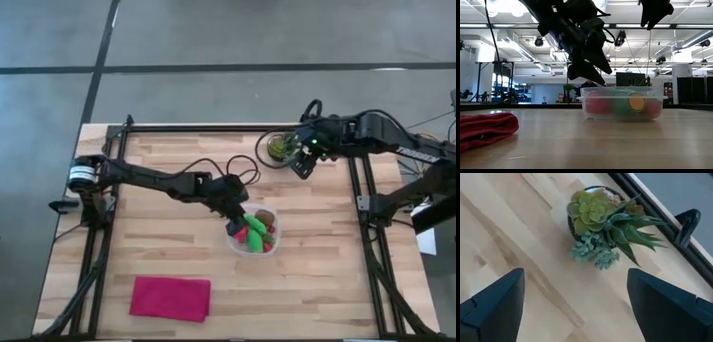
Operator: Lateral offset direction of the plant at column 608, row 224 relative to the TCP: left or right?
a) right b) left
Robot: a)
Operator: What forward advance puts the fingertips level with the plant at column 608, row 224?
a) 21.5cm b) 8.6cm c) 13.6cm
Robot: a)
